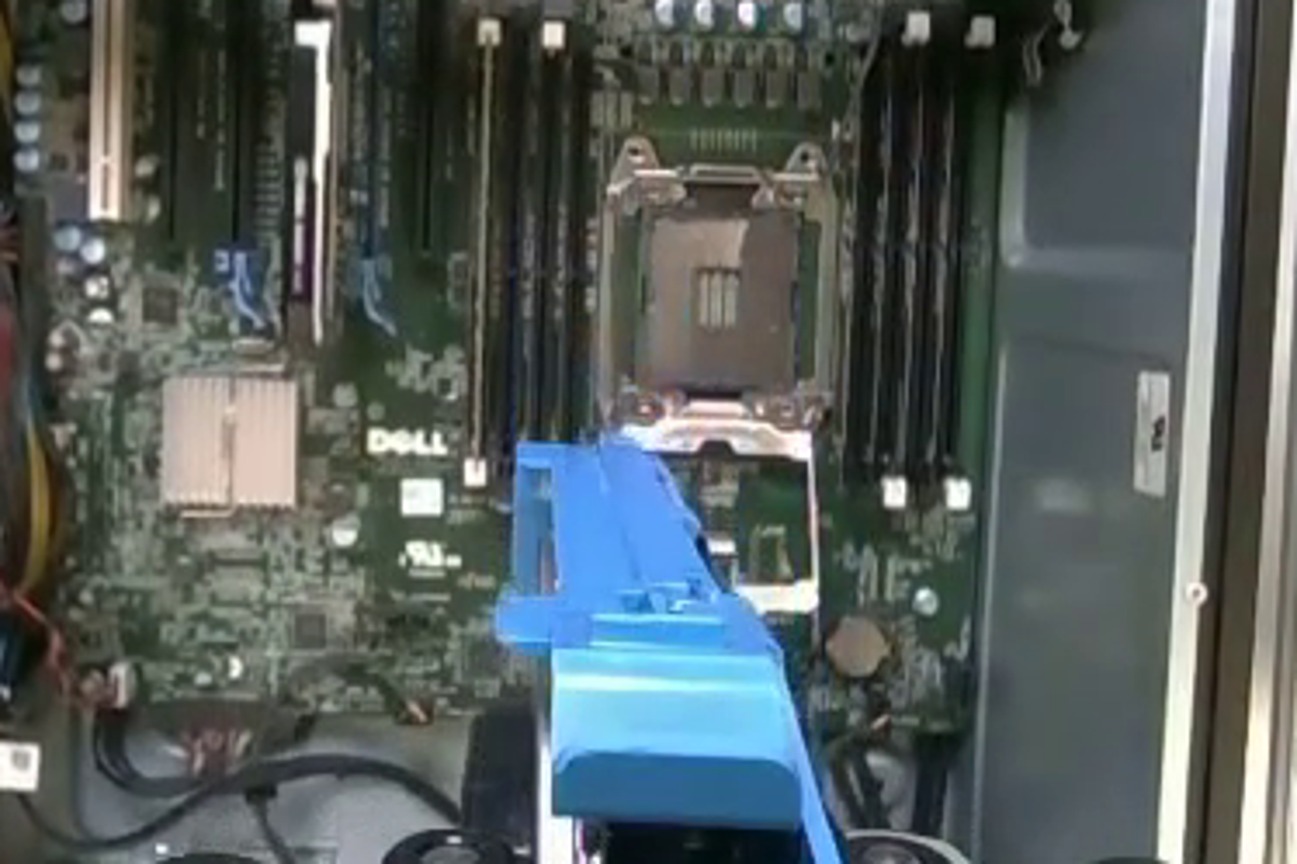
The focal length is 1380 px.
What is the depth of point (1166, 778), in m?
0.321
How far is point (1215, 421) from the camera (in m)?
0.319
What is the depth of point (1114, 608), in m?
0.363
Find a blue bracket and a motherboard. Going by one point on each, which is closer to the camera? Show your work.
Blue bracket: at (674, 726), depth ≈ 11.4 cm
Motherboard: at (435, 157), depth ≈ 44.8 cm
Depths: 11.4 < 44.8
Answer: blue bracket
